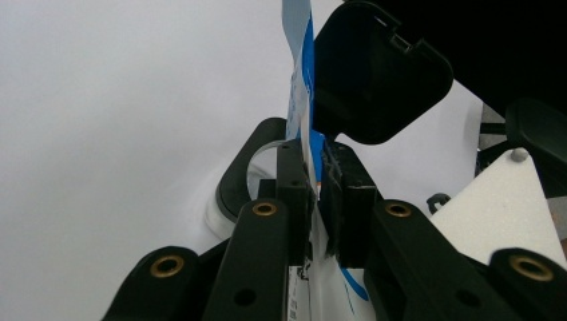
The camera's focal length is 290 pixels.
From where the picture was taken, point <143, 207> is about two hundred sixteen millimetres away.
The distance between the camera and point <35, 115> comes out to two hundred thirteen millimetres.
Of point <240, 28> and point <26, 54>, the one sitting further away is point <240, 28>.
In this image, the depth of point <546, 154> is roughly three hundred forty-six millimetres.
Of point <429, 55> and point <519, 236>, the one sitting further away is point <429, 55>.
